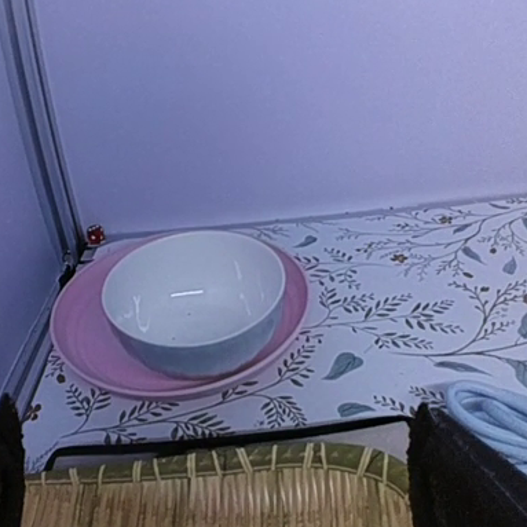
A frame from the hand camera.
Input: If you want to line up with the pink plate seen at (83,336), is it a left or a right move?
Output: left
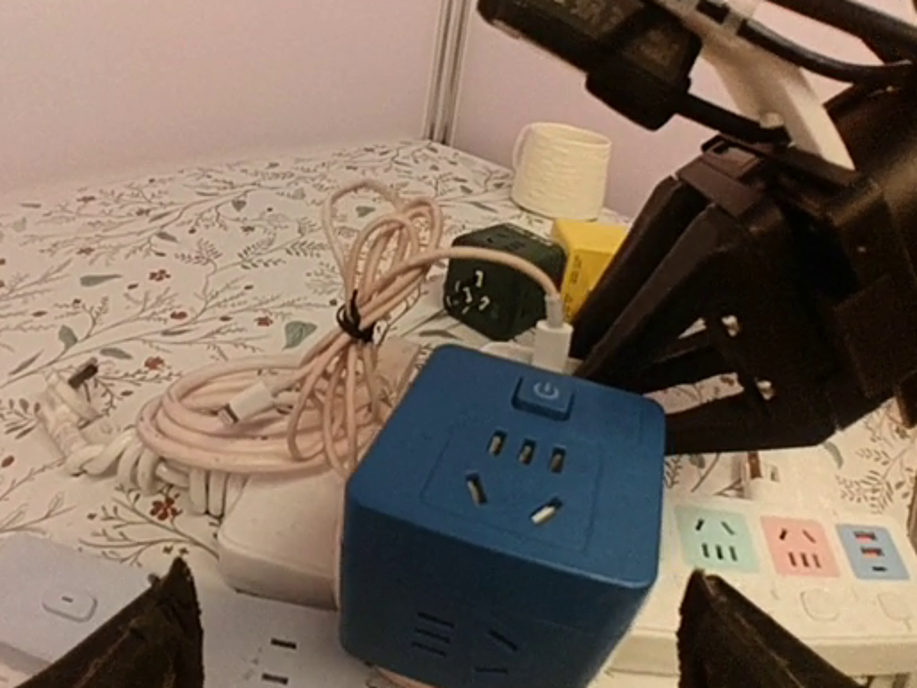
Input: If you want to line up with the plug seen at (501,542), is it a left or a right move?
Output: right
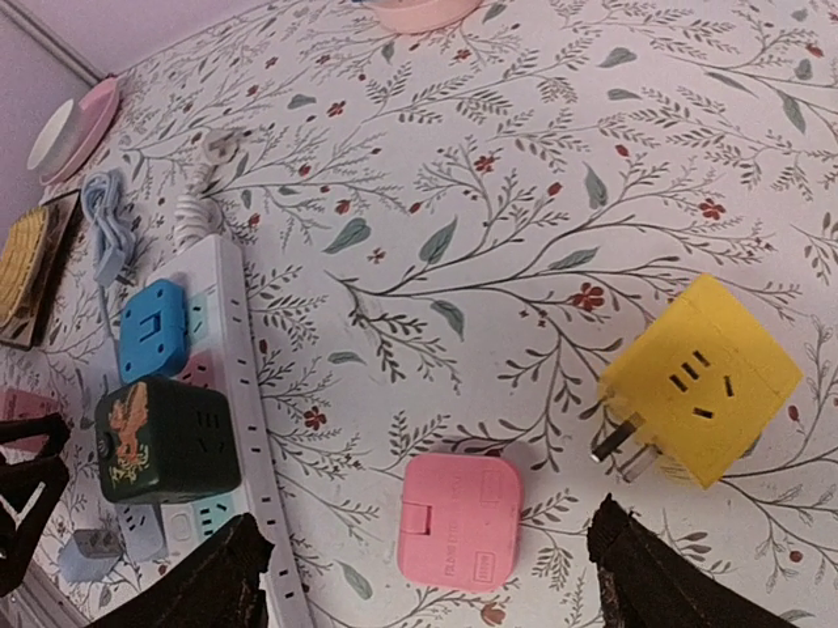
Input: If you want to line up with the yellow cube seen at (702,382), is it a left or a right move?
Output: right
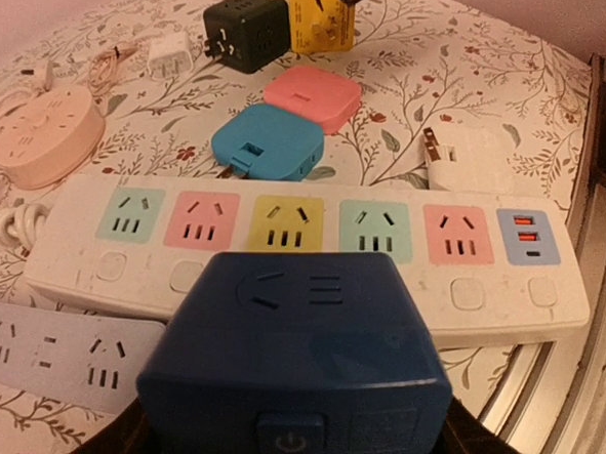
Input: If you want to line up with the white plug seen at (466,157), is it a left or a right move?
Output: right
